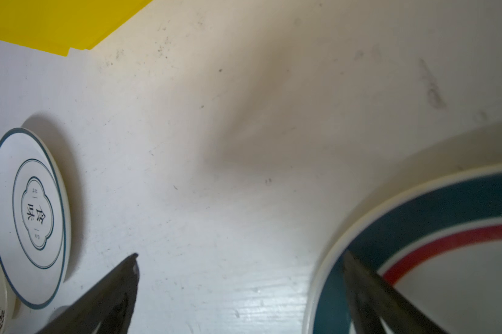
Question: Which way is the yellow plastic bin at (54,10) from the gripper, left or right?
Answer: Left, I think.

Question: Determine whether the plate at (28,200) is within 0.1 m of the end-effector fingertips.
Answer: No

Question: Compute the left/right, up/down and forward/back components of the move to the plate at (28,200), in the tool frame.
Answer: In the end effector's frame, the offset from the fingertips to the plate at (28,200) is 25.1 cm left, 7.4 cm down and 13.2 cm forward.

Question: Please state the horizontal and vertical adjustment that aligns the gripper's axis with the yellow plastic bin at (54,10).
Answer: It's 12.7 cm left and 10.4 cm up in the gripper's frame.

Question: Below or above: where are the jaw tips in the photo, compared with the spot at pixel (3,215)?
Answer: In the photo, the jaw tips are below the spot at pixel (3,215).

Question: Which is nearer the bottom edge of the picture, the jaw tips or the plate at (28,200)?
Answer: The jaw tips are closer to the bottom edge than the plate at (28,200).

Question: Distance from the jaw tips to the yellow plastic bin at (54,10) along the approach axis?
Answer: 10.6 cm ahead.

